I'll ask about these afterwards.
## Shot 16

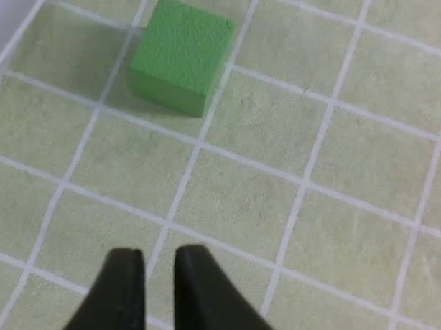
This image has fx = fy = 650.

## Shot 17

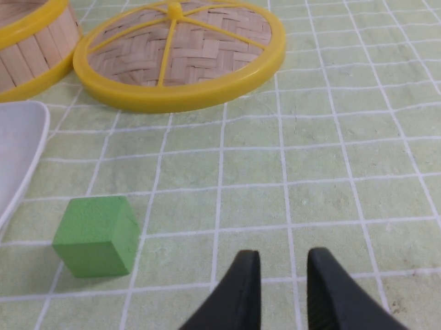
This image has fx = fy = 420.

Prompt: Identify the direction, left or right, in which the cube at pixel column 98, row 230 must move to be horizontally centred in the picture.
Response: right

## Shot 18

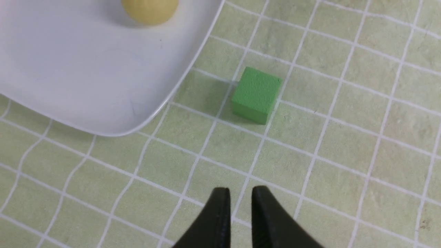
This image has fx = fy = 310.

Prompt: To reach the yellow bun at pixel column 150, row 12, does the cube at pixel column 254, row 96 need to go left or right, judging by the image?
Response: left

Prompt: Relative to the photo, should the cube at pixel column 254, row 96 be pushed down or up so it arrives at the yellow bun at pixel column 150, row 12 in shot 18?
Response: up

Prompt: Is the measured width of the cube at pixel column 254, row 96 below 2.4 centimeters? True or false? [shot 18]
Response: false

